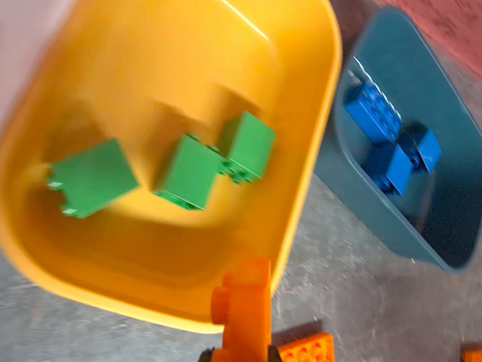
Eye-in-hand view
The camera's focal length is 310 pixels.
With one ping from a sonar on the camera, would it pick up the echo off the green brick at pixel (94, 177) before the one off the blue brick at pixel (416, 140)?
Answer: Yes.
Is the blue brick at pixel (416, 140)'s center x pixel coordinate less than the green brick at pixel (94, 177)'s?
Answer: No.
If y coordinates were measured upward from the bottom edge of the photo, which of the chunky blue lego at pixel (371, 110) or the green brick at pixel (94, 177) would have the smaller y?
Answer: The green brick.
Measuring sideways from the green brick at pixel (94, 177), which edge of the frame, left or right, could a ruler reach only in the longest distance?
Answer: Right.
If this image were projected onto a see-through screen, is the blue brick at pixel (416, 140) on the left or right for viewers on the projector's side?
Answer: Right.
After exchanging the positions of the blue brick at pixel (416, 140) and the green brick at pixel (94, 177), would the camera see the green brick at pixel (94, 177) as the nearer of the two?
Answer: No.
